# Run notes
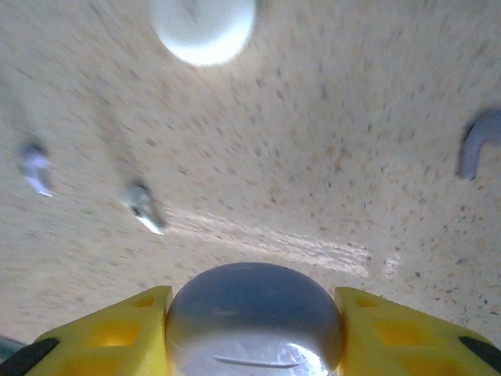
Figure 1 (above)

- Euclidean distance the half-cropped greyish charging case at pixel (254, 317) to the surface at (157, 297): 2.9 cm
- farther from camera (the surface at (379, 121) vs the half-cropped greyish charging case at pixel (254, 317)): the surface at (379, 121)
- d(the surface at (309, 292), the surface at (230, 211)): 10.1 cm
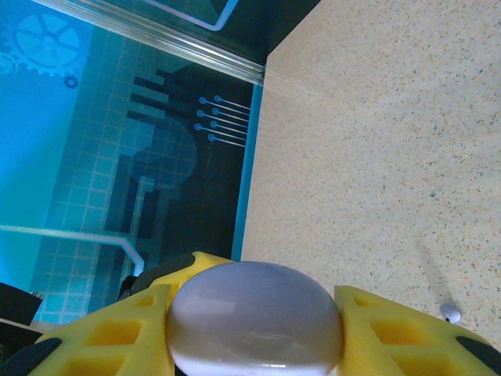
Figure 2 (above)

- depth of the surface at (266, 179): 66.7 cm
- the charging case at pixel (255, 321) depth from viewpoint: 7.0 cm
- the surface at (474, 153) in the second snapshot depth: 28.3 cm
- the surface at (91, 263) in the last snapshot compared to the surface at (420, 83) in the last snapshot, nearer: the surface at (420, 83) in the last snapshot
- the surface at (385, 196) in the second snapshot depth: 36.7 cm
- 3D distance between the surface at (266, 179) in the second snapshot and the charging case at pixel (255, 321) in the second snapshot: 60.0 cm
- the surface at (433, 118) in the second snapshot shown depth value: 33.0 cm
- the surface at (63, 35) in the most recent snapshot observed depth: 67.7 cm
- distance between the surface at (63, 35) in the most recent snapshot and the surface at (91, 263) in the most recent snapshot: 50.8 cm
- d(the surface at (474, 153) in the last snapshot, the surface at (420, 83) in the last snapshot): 11.3 cm
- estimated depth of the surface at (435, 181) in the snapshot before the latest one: 14.4 cm
